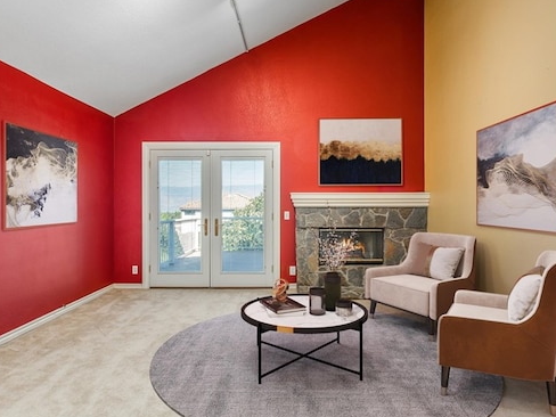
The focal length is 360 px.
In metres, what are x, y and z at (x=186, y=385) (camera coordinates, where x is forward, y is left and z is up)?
(2.48, 0.63, -1.22)

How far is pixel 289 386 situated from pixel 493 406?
1.28 m

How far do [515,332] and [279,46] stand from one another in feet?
15.2

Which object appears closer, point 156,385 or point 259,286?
point 156,385

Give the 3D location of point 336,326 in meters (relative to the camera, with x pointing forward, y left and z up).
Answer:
(2.39, -0.40, -0.80)

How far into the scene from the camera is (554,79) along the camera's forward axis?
2.65 metres

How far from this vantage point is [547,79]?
2.72 metres

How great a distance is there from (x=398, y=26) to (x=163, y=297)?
505 centimetres

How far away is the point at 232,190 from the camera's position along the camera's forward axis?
5284 millimetres

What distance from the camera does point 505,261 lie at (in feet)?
10.7

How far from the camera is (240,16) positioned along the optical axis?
168 inches

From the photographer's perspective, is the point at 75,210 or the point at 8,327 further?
the point at 75,210

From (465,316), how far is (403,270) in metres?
1.65

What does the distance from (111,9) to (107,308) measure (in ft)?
10.7

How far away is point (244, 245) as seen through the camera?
17.4 ft

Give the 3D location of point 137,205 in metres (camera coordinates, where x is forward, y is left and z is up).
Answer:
(5.38, 2.07, 0.04)

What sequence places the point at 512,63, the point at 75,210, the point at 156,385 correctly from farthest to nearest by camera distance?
the point at 75,210, the point at 512,63, the point at 156,385

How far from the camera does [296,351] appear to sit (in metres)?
2.99

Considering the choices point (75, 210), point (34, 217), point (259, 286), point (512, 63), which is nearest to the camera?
point (512, 63)

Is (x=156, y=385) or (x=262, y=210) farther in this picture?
(x=262, y=210)

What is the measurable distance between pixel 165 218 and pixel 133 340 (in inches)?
89.0

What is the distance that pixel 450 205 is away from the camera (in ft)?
14.1

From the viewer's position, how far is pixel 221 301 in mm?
4705
